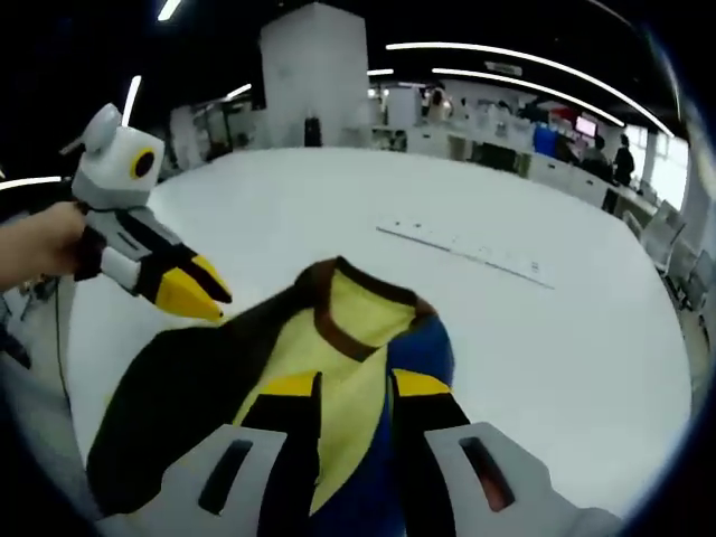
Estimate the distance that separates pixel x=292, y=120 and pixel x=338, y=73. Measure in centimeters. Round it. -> Approx. 85 centimeters.
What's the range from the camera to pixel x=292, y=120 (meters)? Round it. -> Approx. 2.47 meters.
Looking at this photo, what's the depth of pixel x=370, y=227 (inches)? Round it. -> Approx. 15 inches.
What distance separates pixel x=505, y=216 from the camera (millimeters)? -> Approx. 404 millimeters.
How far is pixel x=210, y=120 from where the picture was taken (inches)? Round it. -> Approx. 157 inches.
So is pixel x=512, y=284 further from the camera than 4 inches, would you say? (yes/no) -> Yes.
